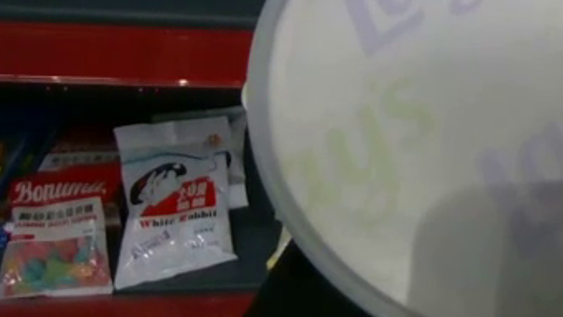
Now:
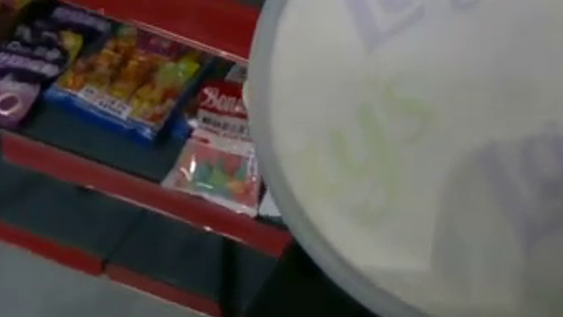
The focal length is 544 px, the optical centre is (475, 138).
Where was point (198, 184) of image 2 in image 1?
[33, 283]
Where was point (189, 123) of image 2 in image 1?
[4, 228]
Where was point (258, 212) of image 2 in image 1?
[114, 287]
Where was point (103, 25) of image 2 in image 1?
out of view
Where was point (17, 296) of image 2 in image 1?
out of view
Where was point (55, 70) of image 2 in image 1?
out of view
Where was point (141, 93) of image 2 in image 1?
out of view
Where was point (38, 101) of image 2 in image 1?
out of view
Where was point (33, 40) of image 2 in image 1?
out of view
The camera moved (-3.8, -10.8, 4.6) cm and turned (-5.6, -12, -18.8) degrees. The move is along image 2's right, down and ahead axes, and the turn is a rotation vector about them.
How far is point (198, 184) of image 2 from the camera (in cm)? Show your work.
Match in image 1: (33, 283)
Lens distortion: small
Without the rotation = (33, 283) rotated by (5.6, 12, 18.8) degrees = (187, 102)
Disparity in y = 102 − 184 = -82 px
Pixels from centre = 102 − 138 = -36 px
Depth = (focal length × move down − pixels from centre × move ahead) / disparity = (544 × (-10.8) − (-36) × 4.6) / (-82) = (-5875.2 − (-165.6)) / (-82) = -5709.6 / (-82) = 69.6 cm
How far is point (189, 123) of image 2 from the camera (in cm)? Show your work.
Match in image 1: (4, 228)
Lens distortion: small
Without the rotation = (4, 228) rotated by (5.6, 12, 18.8) degrees = (178, 48)
Disparity in y = 48 − 123 = -75 px
Pixels from centre = 48 − 138 = -90 px
Depth = (focal length × move down − pixels from centre × move ahead) / disparity = (544 × (-10.8) − (-90) × 4.6) / (-75) = (-5875.2 − (-414)) / (-75) = -5461.2 / (-75) = 72.8 cm
